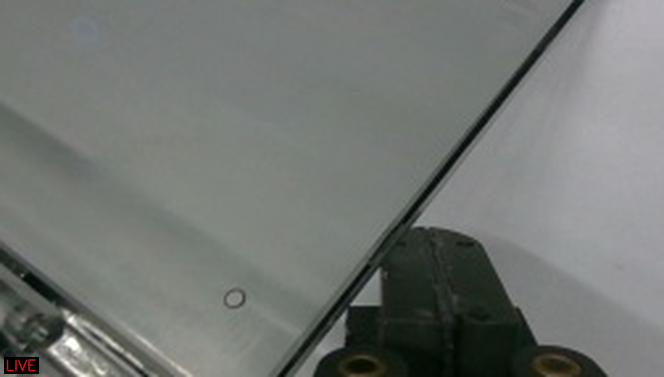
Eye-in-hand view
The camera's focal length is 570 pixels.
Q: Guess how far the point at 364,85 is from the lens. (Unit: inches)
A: 5.3 inches
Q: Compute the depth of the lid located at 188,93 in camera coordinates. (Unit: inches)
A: 5.8 inches
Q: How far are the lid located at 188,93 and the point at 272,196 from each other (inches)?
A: 1.5 inches
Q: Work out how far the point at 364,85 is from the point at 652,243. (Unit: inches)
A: 2.8 inches
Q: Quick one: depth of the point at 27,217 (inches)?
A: 5.7 inches
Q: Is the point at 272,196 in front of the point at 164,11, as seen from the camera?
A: yes
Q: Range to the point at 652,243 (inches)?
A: 4.1 inches
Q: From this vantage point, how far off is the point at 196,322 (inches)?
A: 4.5 inches
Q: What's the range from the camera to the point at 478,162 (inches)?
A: 4.8 inches
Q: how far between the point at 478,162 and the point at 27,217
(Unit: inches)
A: 4.2 inches
